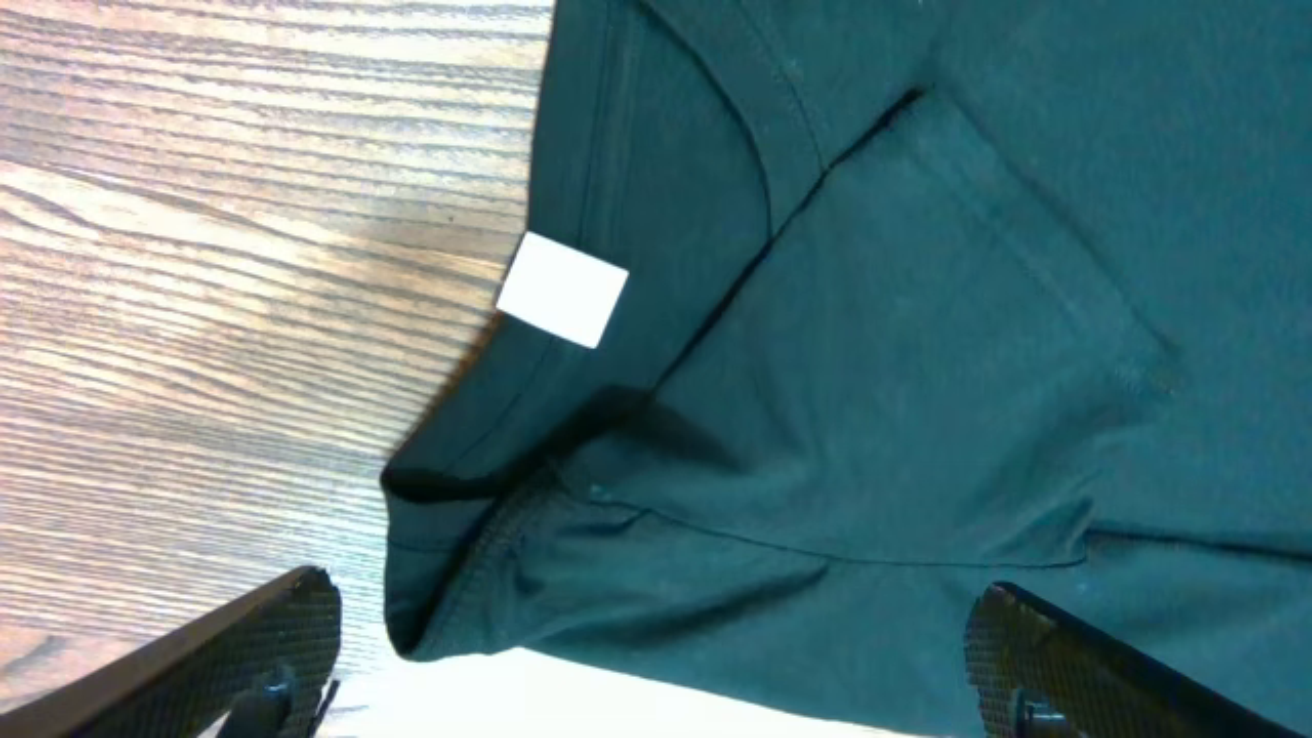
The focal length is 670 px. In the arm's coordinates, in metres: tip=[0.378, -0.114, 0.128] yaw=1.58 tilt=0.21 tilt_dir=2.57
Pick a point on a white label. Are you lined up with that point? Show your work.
White label: pixel (562, 285)
Spot straight below the gripper: (610, 358)
Offset right in the picture ~ -0.015 m
Offset up in the picture ~ 0.025 m
Picture right, in the arm's axes = (cos(yaw), sin(yaw)) = (cos(1.58), sin(1.58)) = (-0.009, 1.000)
Picture up, in the arm's axes = (-sin(yaw), cos(yaw)) = (-1.000, -0.009)
Move = offset right * picture right + offset up * picture up = -0.015 * (-0.009, 1.000) + 0.025 * (-1.000, -0.009) = (-0.025, -0.015) m
New position = tip + move = (0.378, -0.114) + (-0.025, -0.015) = (0.353, -0.129) m
Distance to move = sqrt((-0.025)**2 + (-0.015)**2) = 0.029 m
Lined up (within 0.02 m)? 0.029 >= 0.02, so no
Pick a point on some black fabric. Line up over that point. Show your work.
Black fabric: pixel (939, 382)
Spot straight below the gripper: (610, 358)
Offset right in the picture ~ 0.118 m
Offset up in the picture ~ -0.011 m
Picture right, in the arm's axes = (cos(yaw), sin(yaw)) = (cos(1.58), sin(1.58)) = (-0.009, 1.000)
Picture up, in the arm's axes = (-sin(yaw), cos(yaw)) = (-1.000, -0.009)
Move = offset right * picture right + offset up * picture up = 0.118 * (-0.009, 1.000) + (-0.011) * (-1.000, -0.009) = (0.010, 0.118) m
New position = tip + move = (0.378, -0.114) + (0.010, 0.118) = (0.388, 0.004) m
Distance to move = sqrt(0.010**2 + 0.118**2) = 0.118 m
Lined up before moving (within 0.02 m)? 0.118 >= 0.02, so no
